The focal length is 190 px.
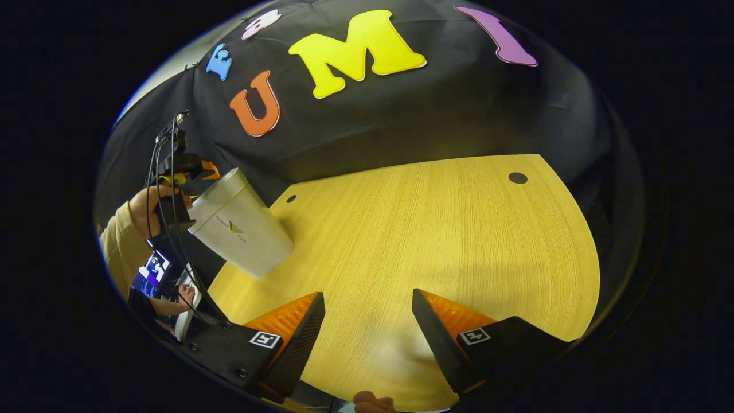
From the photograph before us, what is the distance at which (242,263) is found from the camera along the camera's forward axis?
405 mm

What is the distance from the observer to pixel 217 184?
0.987ft

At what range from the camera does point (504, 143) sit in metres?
0.413

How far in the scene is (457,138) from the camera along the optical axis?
1.536 ft

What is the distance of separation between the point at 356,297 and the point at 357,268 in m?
0.073

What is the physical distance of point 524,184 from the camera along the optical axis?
33.9 centimetres

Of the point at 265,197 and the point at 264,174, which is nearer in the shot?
the point at 264,174

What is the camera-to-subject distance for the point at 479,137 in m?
0.437

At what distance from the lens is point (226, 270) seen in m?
0.572

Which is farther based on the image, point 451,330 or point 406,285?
point 406,285

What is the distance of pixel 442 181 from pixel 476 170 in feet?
0.382

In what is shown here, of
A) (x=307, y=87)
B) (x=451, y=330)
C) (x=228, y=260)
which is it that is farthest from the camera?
(x=307, y=87)

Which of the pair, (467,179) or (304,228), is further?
(304,228)

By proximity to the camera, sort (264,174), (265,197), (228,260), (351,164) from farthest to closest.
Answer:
(265,197)
(264,174)
(351,164)
(228,260)

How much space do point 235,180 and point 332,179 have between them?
1.482 ft

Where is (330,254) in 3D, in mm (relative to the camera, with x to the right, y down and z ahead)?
(-90, 112, 423)

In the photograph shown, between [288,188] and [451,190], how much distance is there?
2.583ft

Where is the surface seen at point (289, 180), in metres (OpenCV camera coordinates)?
(-0.388, -0.184, 0.850)

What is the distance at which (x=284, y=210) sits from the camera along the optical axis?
0.723m

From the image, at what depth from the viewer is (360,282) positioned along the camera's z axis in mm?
335

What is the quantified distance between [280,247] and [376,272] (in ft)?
0.924

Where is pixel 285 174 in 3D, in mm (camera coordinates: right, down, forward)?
(-399, -216, 813)

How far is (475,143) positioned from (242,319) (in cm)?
90.2
